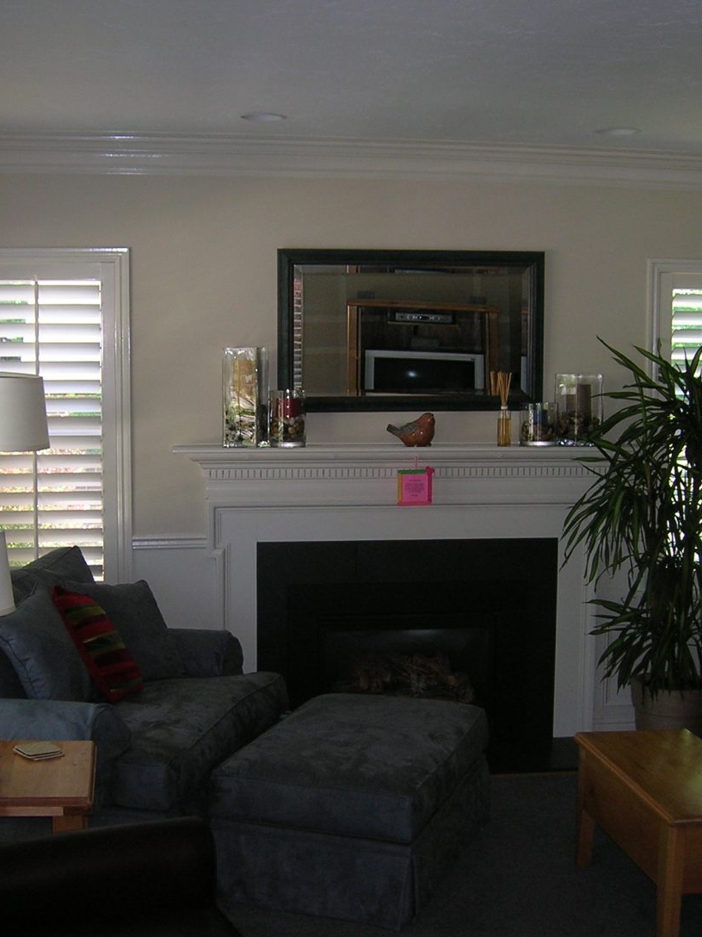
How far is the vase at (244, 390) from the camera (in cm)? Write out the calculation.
Endpoints: (243, 346), (244, 447)
Actual span ≈ 40.6 cm
Apparent span = √((244 − 243)² + (447 − 346)²) = 101 px
Focal length ≈ 1350 px
Depth = focal length × actual span / apparent span = 1350 × 40.6 / 101 = 542.7 cm
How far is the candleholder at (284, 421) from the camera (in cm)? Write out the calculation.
Endpoints: (287, 389), (287, 447)
Actual span ≈ 23.4 cm
Apparent span = 447 − 389 = 58 px
Depth = focal length × actual span / apparent span = 1350 × 23.4 / 58 = 544.7 cm
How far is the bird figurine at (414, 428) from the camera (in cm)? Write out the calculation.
Endpoints: (387, 432), (435, 418)
Actual span ≈ 19.3 cm
Apparent span = √((435 − 387)² + (432 − 418)²) = 50 px
Depth = focal length × actual span / apparent span = 1350 × 19.3 / 50 = 521.1 cm
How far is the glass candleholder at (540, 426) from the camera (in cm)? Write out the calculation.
Endpoints: (538, 402), (538, 445)
Actual span ≈ 17.3 cm
Apparent span = 445 − 402 = 43 px
Depth = focal length × actual span / apparent span = 1350 × 17.3 / 43 = 543.1 cm
